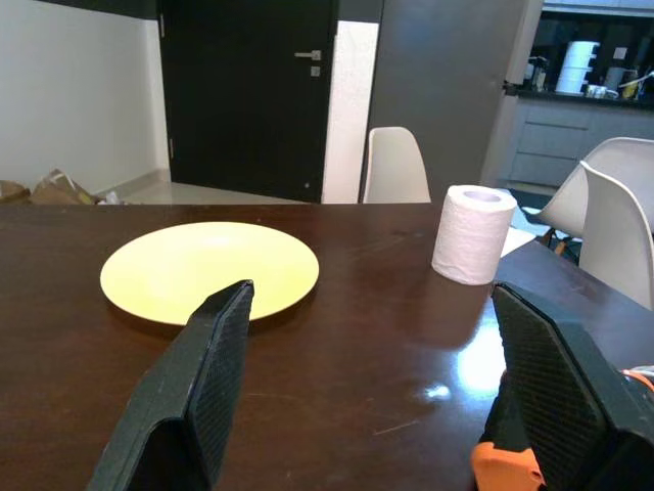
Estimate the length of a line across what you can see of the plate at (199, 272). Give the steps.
Physical span: about 21.2 cm
Opposite edges: (100, 280), (318, 264)
Span in the image = sqrt((318 - 100)^2 + (280 - 264)^2) = 219 px
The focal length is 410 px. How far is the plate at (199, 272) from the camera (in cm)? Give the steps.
Distance = focal length * physical span / span in the image = 410 * 21.2 / 219 = 39.7 cm
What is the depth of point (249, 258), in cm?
47.5
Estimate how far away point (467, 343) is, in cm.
36.7
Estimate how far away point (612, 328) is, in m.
0.41
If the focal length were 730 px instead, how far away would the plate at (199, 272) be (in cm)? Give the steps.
Distance = focal length * physical span / span in the image = 730 * 21.2 / 219 = 70.7 cm
